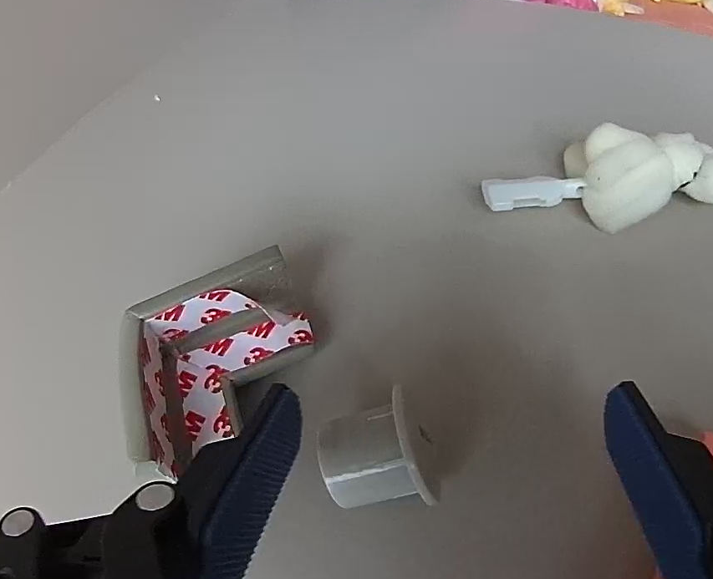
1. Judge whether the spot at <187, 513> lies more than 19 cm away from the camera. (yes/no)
no
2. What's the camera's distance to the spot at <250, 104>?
28.4 cm
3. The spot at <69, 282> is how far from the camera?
21.1 cm
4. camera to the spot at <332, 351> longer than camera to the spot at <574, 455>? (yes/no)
yes
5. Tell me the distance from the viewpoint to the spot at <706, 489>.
6.5 cm
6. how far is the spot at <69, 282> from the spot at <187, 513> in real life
17.4 cm
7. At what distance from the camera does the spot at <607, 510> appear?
11.9 cm
